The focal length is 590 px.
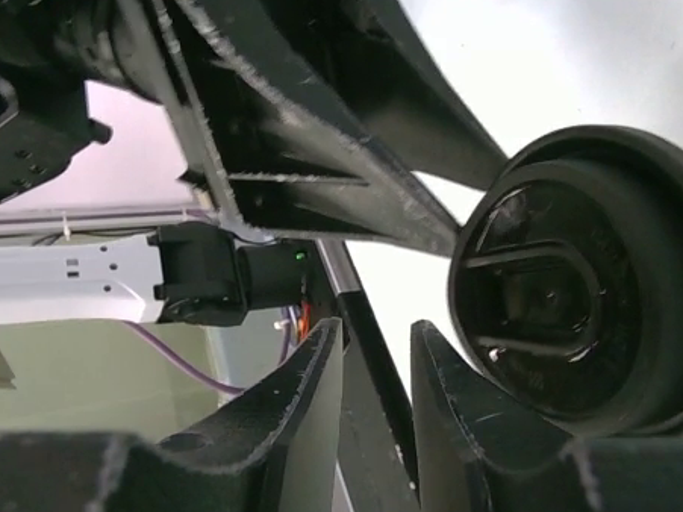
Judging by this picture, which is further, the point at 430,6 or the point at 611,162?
the point at 430,6

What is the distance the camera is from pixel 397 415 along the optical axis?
1.518 feet

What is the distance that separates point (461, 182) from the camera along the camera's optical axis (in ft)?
0.713

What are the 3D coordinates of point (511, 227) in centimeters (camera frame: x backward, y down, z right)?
(-16.1, -0.8, 4.7)

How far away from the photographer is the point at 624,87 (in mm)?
243

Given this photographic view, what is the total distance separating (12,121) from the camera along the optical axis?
0.255 meters

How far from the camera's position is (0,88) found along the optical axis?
0.248 meters

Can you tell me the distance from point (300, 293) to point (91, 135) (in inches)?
12.46

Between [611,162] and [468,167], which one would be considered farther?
[468,167]

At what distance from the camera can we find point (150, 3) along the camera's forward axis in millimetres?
181

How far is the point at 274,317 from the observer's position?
0.723 metres

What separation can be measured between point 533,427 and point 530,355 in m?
0.083

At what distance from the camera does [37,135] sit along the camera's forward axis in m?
0.265

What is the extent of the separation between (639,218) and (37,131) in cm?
24.2

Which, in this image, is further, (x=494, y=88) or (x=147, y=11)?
(x=494, y=88)

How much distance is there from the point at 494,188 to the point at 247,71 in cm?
7.9

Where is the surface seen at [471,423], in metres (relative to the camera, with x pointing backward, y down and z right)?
(-0.080, 0.023, 0.018)

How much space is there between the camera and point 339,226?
0.685ft

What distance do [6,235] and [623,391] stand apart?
82.2 cm

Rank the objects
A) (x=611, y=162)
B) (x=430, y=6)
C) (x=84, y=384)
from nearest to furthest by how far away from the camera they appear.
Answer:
(x=611, y=162), (x=430, y=6), (x=84, y=384)

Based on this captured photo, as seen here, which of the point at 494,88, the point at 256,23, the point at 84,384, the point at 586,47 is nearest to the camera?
the point at 256,23

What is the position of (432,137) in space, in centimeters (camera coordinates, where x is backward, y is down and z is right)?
(-21.3, -4.3, 3.3)

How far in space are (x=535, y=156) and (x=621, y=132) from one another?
0.028 metres
